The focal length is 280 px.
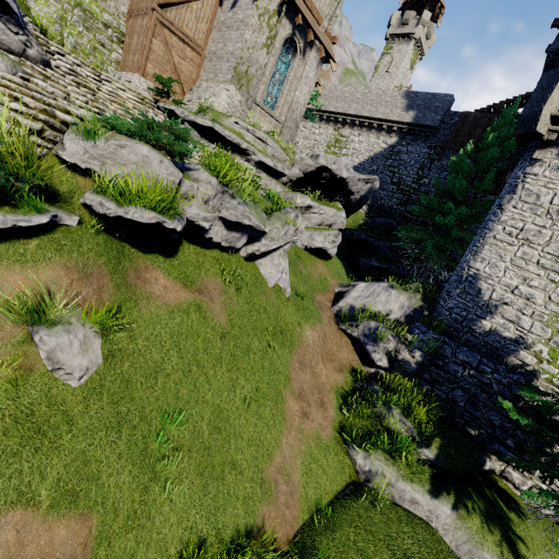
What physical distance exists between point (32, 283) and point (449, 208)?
62.7 feet

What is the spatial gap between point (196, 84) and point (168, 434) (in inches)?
690

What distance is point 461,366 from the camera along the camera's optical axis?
402 inches

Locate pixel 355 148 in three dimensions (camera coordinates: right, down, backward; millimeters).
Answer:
(7562, -13007, -27656)

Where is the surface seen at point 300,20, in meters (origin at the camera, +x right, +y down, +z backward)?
(1.09, -13.72, -14.80)

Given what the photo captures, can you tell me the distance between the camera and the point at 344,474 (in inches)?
317

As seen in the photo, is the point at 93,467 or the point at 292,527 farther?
the point at 292,527

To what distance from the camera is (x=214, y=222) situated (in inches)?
309

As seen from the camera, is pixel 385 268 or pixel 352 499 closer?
pixel 352 499

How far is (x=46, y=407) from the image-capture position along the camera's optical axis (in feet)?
14.3

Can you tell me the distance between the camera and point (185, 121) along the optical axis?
13.3 meters

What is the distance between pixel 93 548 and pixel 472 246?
1337 centimetres

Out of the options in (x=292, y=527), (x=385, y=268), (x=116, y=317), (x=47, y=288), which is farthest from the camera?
(x=385, y=268)

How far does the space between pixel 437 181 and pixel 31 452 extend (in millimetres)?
21531

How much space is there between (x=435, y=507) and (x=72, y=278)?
1052cm

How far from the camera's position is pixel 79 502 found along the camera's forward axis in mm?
4086

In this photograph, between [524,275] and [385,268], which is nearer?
[524,275]

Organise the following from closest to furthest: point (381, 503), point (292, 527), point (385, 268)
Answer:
point (292, 527)
point (381, 503)
point (385, 268)

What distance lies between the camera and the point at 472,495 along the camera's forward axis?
8.09 metres

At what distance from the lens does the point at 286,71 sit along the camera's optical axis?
16719 mm

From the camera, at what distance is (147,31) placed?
13.5 m

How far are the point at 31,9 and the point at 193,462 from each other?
1936cm

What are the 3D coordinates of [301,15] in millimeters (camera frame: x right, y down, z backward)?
(1193, -14150, -14969)
